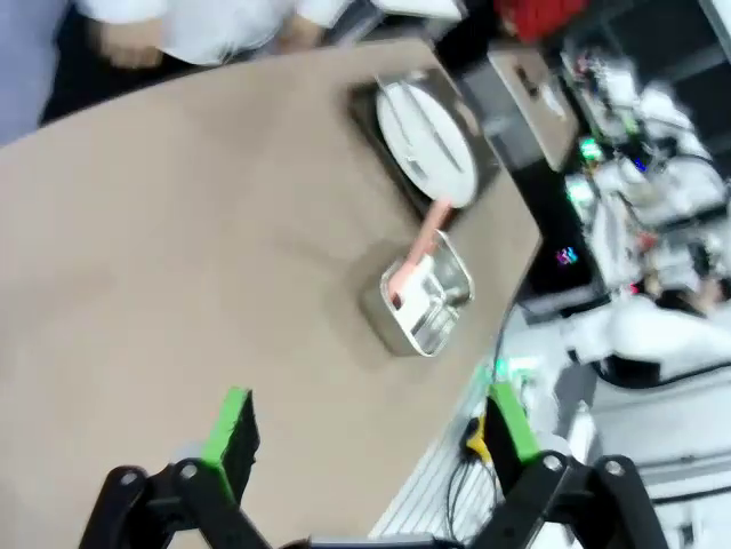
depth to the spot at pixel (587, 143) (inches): 92
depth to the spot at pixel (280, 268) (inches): 19
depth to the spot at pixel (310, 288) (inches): 20
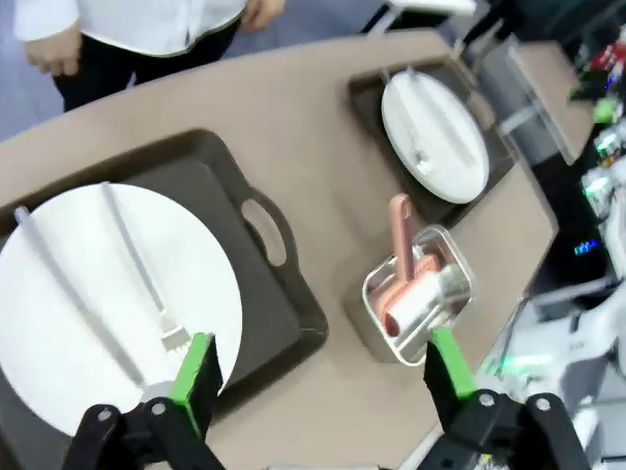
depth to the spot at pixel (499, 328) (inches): 24
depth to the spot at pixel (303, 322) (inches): 17
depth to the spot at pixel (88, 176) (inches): 13
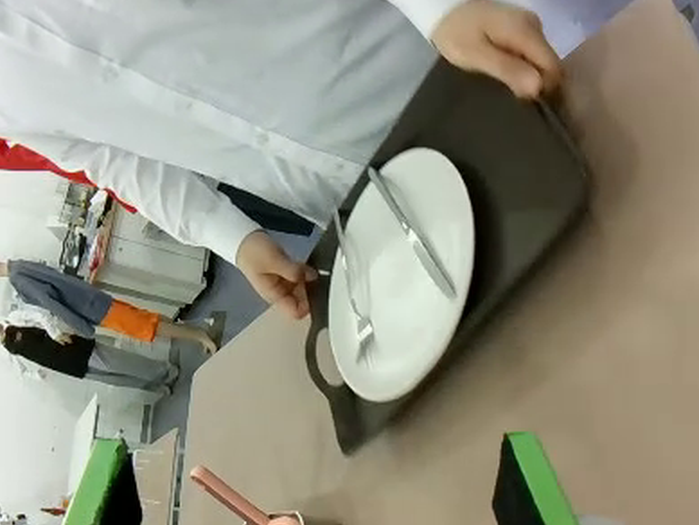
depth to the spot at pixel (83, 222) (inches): 201
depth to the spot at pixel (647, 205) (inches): 17
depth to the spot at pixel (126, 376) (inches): 215
